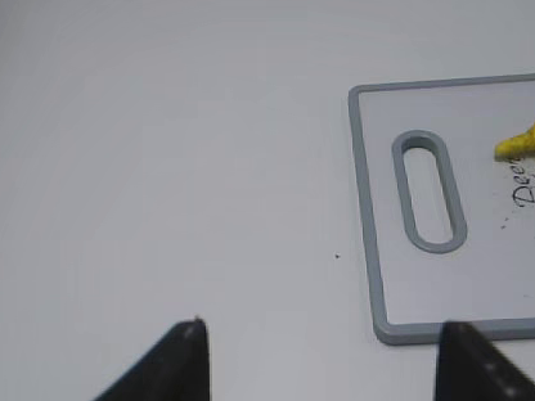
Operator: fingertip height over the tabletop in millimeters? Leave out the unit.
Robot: 228
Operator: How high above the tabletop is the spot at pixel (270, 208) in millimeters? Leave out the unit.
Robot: 0
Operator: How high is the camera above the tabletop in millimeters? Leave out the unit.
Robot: 340
